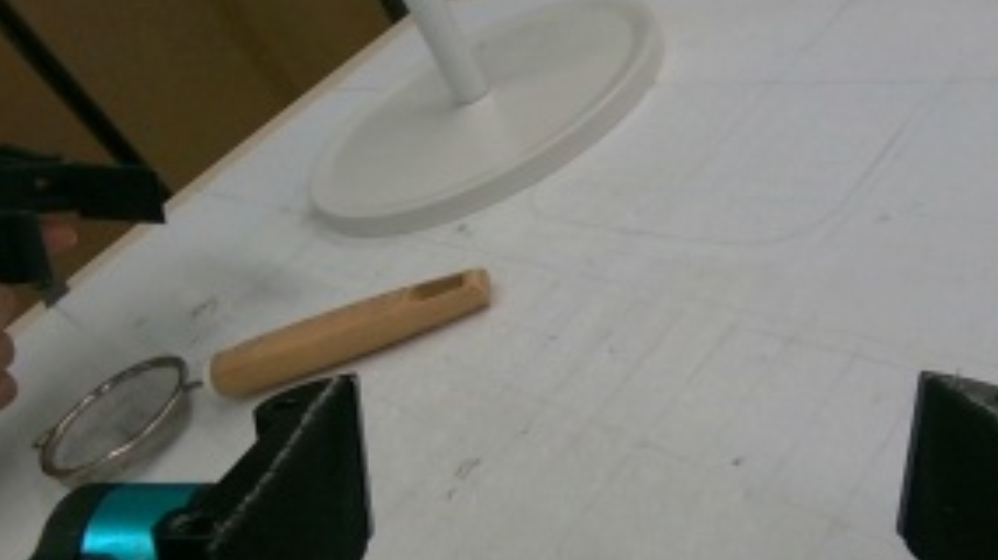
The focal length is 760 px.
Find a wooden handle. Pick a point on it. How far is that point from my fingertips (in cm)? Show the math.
Where the fingertips would meet: pixel (615, 435), depth ≈ 11.2 cm
Wooden handle: pixel (330, 337), depth ≈ 29.3 cm
Forward = object depth - fingertip depth = 29.3 - 11.2 = 18.1 cm
Right of the fingertips ≈ -9.5 cm
Down from the fingertips ≈ -2.7 cm
Distance = sqrt(forward^2 + right^2 + down^2) = sqrt(18.1^2 + (-9.5)^2 + (-2.7)^2) = 20.6 cm
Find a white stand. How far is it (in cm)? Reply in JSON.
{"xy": [460, 138], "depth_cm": 38.9}
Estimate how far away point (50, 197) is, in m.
0.310
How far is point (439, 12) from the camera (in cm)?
38.3
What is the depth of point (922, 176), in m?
0.240
